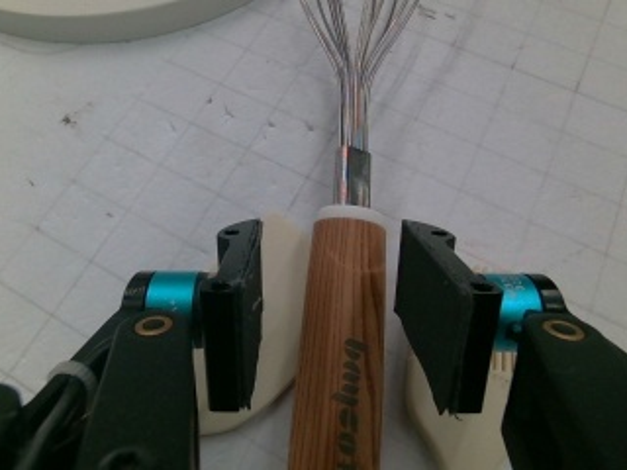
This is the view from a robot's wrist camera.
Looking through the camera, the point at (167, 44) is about 16.5 centimetres away.
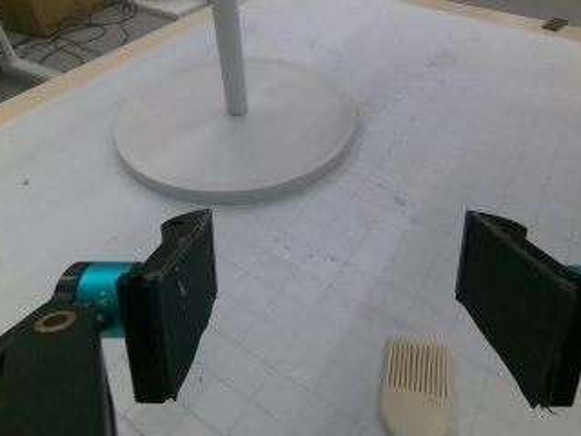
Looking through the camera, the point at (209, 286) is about 10.4 centimetres away.
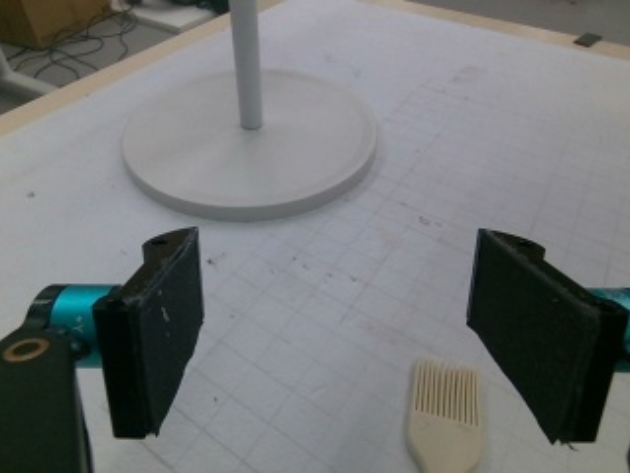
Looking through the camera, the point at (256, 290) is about 25.0 centimetres away.
